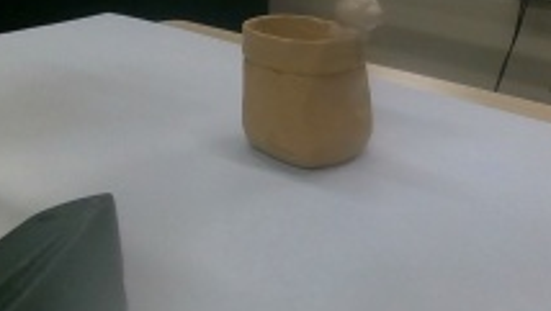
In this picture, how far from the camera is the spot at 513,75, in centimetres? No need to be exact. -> approx. 145 cm
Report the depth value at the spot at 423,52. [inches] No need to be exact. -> approx. 63 in
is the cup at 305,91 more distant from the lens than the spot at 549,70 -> no
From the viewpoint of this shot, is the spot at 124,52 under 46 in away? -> yes
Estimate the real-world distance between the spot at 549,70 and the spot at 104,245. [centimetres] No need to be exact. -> approx. 152 cm
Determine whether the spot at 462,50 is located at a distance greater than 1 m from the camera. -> yes
